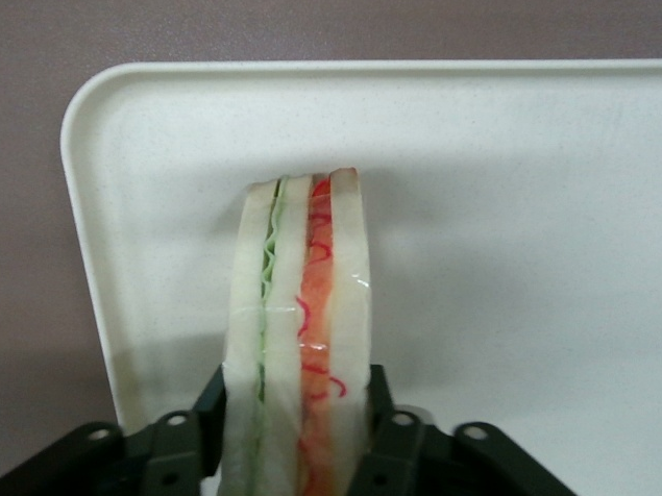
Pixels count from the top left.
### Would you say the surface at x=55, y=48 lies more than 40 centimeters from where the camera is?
nope

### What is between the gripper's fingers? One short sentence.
It is a wrapped sandwich.

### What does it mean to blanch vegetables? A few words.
Boil briefly, then chill quickly

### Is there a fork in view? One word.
No

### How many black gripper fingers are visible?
Two fingers

